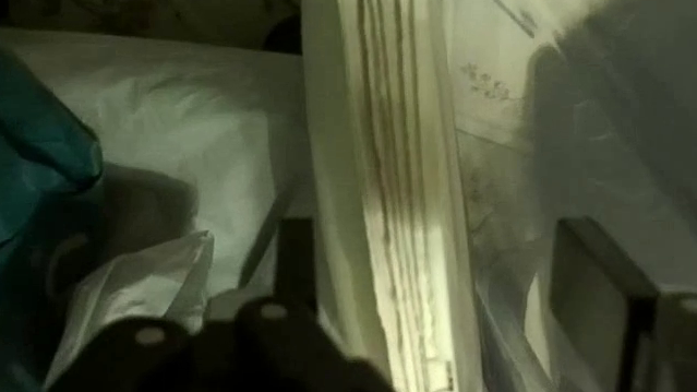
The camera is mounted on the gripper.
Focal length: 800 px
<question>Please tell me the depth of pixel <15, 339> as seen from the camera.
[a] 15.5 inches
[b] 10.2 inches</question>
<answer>b</answer>
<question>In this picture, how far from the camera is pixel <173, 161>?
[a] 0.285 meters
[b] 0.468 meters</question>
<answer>a</answer>
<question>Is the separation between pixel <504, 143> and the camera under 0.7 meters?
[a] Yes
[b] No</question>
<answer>a</answer>
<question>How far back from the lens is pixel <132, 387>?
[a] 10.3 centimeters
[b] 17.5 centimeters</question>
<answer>a</answer>
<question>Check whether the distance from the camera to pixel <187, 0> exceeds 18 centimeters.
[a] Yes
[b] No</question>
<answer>a</answer>
